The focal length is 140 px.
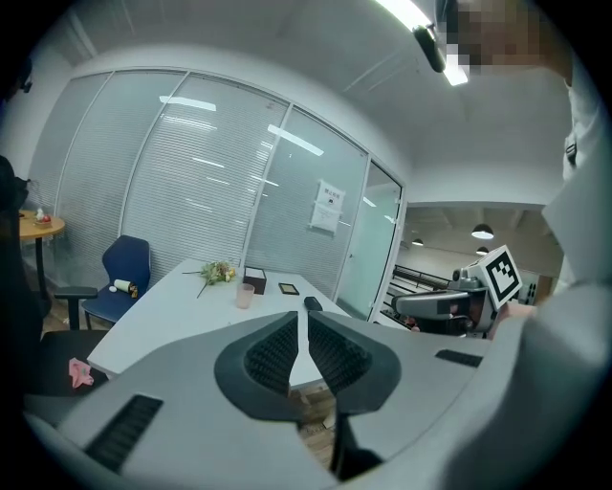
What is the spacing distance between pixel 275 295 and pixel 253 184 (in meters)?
0.888

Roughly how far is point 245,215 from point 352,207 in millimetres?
1176

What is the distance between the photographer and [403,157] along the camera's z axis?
208.3cm

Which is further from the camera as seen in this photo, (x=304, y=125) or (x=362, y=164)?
(x=362, y=164)

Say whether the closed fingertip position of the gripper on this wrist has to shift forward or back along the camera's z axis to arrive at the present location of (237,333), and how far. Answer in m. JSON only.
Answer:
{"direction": "back", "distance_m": 0.047}

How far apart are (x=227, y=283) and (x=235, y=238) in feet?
1.455

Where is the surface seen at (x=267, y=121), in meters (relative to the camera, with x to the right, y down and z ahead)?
(-0.343, -1.119, 1.066)

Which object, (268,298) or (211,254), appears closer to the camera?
(268,298)

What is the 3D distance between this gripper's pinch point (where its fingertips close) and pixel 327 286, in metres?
1.585

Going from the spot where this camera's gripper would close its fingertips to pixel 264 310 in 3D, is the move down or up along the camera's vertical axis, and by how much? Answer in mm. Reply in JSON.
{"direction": "down", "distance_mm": 260}

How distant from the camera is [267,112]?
3.440 feet

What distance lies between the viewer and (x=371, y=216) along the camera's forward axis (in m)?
1.922

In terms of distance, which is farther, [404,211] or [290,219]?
[404,211]

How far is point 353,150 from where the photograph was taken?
154.3cm

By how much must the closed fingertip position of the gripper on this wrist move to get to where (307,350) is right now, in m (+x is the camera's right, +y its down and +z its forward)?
(0.001, 0.316, 0.319)

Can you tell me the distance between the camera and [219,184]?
99.1cm

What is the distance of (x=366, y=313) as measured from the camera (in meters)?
2.217

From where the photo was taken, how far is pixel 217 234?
3.407ft

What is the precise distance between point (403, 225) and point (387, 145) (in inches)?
53.51

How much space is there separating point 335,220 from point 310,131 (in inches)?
38.37

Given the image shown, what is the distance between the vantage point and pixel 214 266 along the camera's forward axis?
29.40 inches

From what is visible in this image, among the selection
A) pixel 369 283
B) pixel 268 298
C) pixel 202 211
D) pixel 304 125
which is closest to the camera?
pixel 268 298

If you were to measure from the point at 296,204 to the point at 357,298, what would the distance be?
1617 millimetres

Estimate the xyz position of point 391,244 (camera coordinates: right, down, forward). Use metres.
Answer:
(1.461, 0.022, 2.218)

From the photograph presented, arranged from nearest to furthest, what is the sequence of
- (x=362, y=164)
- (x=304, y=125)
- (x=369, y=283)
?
(x=304, y=125)
(x=362, y=164)
(x=369, y=283)

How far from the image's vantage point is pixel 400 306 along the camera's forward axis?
0.539ft

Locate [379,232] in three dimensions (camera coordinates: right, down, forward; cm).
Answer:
(112.8, -17.0, 204.6)
